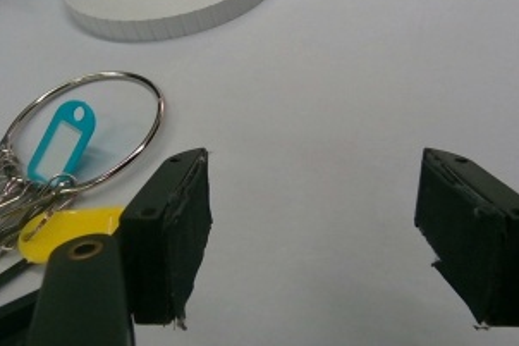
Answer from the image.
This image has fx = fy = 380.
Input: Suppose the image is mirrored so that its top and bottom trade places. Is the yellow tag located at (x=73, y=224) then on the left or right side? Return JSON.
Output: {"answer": "left"}
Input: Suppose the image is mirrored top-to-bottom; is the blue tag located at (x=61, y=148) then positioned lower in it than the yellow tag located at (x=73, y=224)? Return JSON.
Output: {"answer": "yes"}
